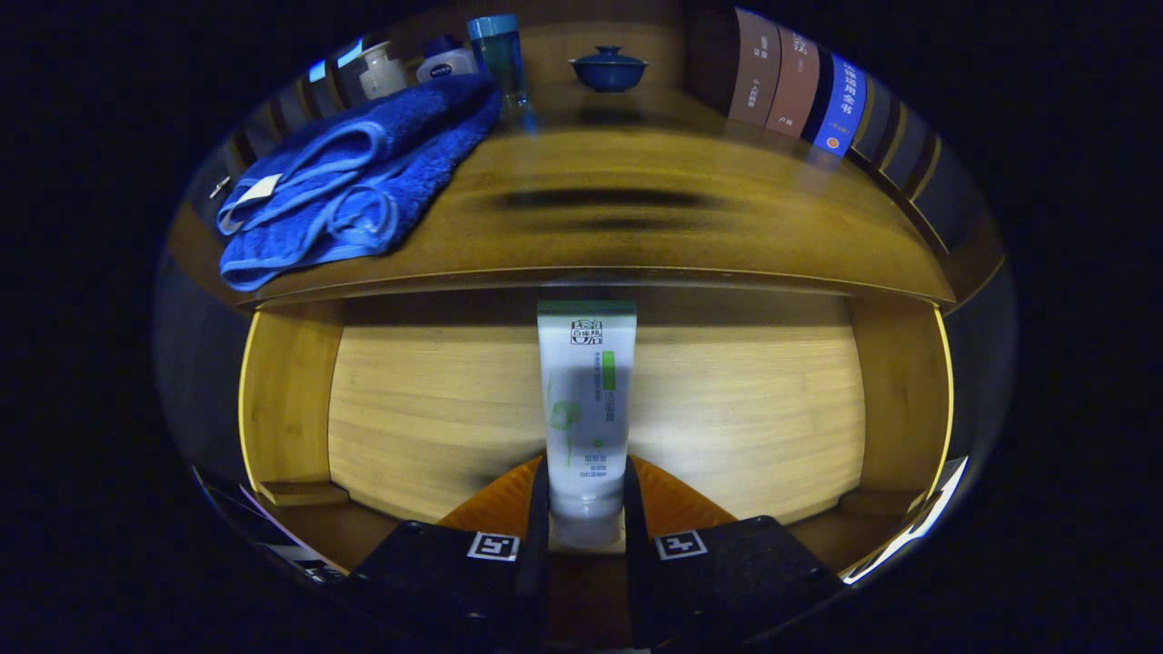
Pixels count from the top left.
**is the open drawer at pixel column 436, row 409 farther from the camera than the white tube or closer? one word please**
Farther

**Can you confirm whether the white tube is wider than 0.8 inches?**
Yes

